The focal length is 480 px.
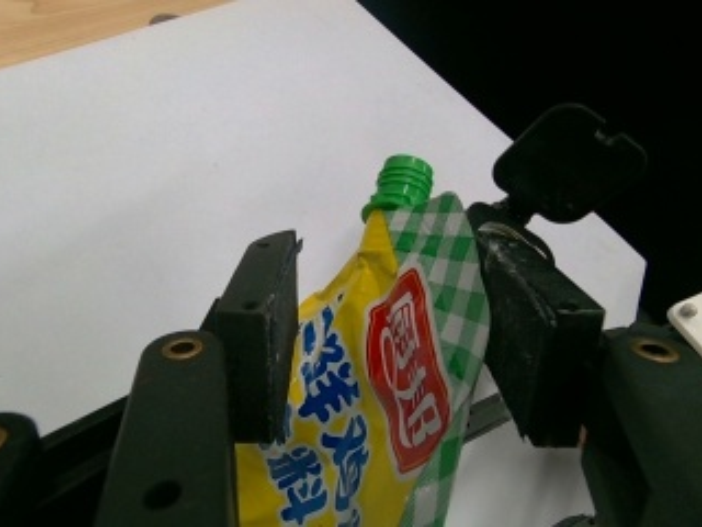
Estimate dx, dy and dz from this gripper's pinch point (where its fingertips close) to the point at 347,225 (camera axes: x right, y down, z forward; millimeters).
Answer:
(-10, -32, 260)

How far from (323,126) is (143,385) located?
0.38 meters

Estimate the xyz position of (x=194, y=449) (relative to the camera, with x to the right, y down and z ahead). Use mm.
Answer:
(-18, 21, 54)

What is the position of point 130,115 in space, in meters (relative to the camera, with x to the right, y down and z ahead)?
(-0.154, -0.104, 0.328)

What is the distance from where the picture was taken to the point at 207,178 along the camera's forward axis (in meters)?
0.33

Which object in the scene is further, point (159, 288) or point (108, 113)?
point (108, 113)

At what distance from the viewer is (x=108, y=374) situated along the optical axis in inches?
9.47

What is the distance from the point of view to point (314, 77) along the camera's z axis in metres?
0.45

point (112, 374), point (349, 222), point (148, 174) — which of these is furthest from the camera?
point (349, 222)

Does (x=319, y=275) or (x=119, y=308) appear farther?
(x=319, y=275)

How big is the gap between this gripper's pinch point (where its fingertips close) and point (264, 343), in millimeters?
41

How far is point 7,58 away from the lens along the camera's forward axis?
0.33m

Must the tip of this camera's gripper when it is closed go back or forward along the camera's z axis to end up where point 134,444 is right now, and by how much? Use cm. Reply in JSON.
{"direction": "back", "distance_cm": 5.7}

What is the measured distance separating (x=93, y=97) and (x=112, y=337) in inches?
6.92

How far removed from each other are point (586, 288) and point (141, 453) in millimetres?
498

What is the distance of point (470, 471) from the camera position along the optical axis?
0.32 metres

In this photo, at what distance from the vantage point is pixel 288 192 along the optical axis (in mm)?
360

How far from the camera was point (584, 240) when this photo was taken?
523mm

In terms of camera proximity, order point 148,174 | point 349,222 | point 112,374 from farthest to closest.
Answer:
point 349,222 > point 148,174 > point 112,374

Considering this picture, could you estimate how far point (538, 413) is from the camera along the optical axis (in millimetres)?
79

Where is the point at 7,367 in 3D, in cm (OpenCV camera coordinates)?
(-16.4, 5.0, 22.1)

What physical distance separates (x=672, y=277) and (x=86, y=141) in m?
1.47

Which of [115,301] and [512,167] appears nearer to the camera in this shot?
[115,301]

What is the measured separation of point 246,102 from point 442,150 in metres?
0.20

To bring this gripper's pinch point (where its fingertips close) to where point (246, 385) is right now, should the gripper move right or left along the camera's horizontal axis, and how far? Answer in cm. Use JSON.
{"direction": "left", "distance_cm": 2.4}

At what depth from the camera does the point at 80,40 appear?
0.37 m

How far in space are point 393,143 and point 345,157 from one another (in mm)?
65
